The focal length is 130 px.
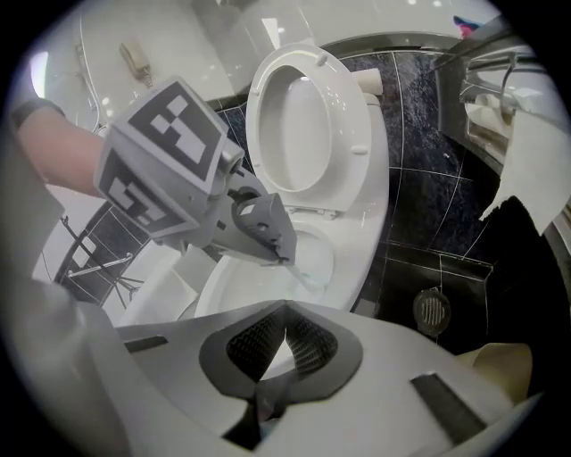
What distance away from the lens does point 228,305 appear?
33.7 centimetres

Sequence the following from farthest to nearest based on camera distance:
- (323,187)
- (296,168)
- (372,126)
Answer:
(296,168) → (323,187) → (372,126)

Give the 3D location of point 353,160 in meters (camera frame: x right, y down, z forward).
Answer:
(0.133, -0.140, 0.236)

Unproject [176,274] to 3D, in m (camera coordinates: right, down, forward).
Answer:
(-0.489, 0.195, 0.483)

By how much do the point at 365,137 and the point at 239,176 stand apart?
0.24 metres

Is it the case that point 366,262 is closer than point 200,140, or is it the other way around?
point 200,140

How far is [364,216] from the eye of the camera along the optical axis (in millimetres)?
331

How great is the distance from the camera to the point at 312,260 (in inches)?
17.93

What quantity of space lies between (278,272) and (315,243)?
188 mm

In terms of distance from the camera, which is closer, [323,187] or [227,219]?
[227,219]

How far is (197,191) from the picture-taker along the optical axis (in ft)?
0.21

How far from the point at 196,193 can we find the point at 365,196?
39.8 cm

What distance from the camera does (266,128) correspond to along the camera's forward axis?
31.9 centimetres

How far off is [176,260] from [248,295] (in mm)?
379

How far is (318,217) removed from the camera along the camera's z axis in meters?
0.39

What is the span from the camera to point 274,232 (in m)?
0.14

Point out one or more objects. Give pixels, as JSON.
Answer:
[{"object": "white wall", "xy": [170, 45]}]

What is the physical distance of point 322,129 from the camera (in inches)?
10.22
